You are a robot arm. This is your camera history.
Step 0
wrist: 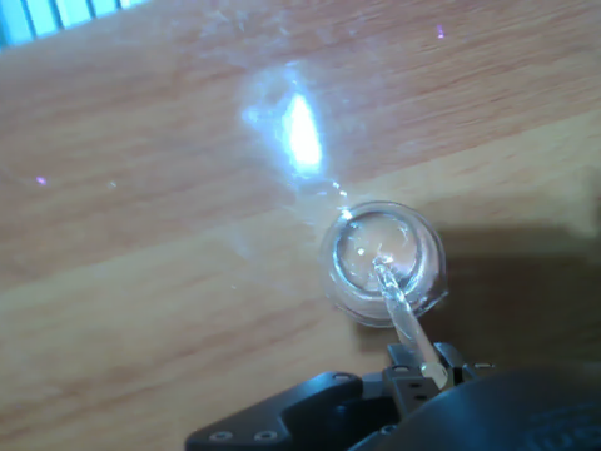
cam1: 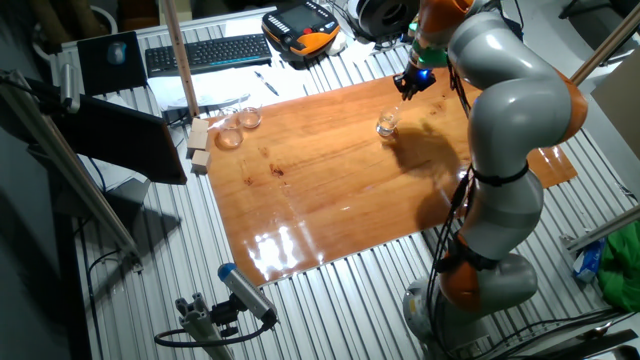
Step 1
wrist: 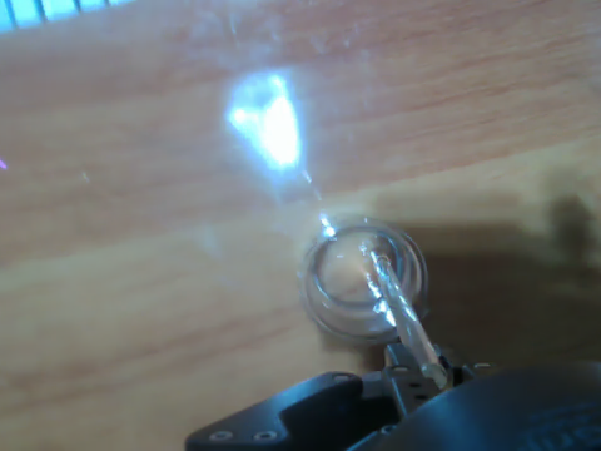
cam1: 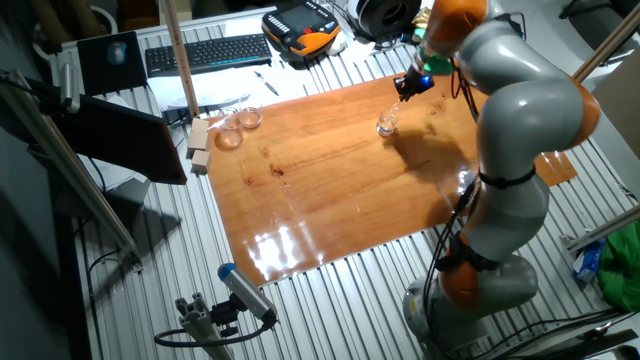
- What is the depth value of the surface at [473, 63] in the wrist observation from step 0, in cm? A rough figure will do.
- About 39 centimetres
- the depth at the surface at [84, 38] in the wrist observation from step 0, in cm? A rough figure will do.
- About 42 centimetres
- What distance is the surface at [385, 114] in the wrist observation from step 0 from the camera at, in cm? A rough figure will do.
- About 40 centimetres
